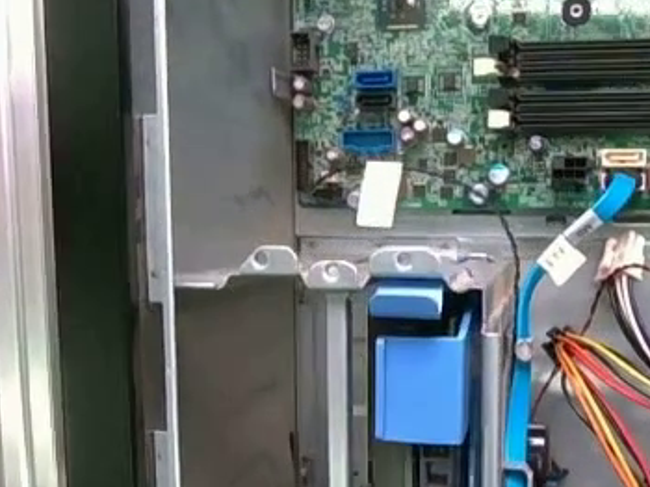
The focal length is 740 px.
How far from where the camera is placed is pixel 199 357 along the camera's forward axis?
25.0cm

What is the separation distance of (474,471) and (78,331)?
103 millimetres

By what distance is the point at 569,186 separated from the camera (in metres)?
0.294

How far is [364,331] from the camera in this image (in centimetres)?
18.9

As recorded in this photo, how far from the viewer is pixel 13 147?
1.296ft

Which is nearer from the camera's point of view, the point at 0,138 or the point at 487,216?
the point at 487,216

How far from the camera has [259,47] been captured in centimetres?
30.0

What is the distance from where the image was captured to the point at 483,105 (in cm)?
30.4

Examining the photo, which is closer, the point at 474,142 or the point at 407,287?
the point at 407,287

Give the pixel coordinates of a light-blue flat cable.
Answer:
[524,394]

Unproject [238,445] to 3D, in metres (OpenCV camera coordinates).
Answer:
(-0.032, 0.076, 0.277)

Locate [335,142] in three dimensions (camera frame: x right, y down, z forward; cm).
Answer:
(0.5, -4.3, 32.3)

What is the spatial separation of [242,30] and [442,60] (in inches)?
3.25

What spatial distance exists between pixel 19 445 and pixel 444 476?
294 mm

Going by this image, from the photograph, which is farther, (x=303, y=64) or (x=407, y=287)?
(x=303, y=64)

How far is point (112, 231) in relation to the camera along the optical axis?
0.180m

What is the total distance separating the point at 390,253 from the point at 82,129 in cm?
7.7

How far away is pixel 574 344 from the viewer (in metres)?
0.262
